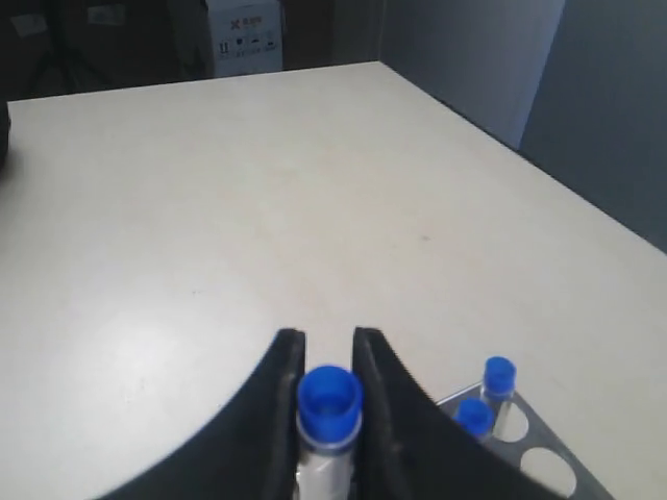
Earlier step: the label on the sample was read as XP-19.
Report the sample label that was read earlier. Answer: XP-19
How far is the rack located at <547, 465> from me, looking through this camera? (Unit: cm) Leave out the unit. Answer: 21.1
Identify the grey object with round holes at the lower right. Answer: It is a rack for holding tubes.
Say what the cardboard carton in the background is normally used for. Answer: Packing and shipping goods
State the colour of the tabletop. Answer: Pale beige
